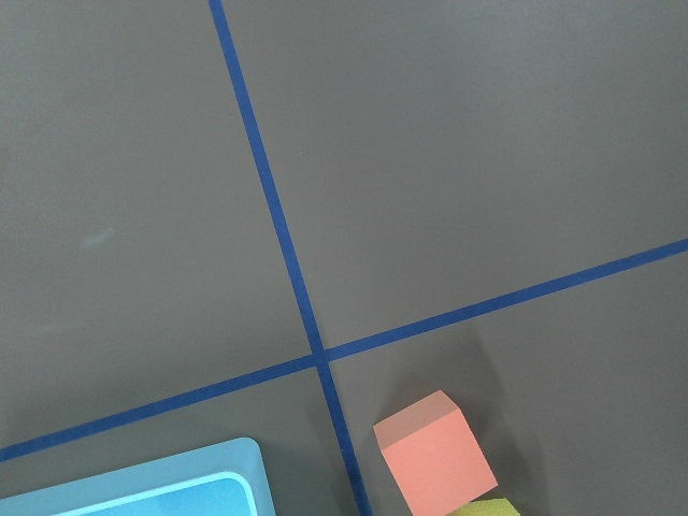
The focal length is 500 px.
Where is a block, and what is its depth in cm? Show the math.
Pixel: (433, 456)
Edge pixels: (394, 477), (473, 437)
Size in pixels = sqrt((473 - 394)^2 + (477 - 437)^2) = 89 px
Actual size ≈ 6.1 cm
Distance = focal length * actual size / size in pixels = 500 * 6.1 / 89 = 34.3 cm
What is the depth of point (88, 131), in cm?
40.0
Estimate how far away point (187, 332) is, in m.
0.400
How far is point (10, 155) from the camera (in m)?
0.397
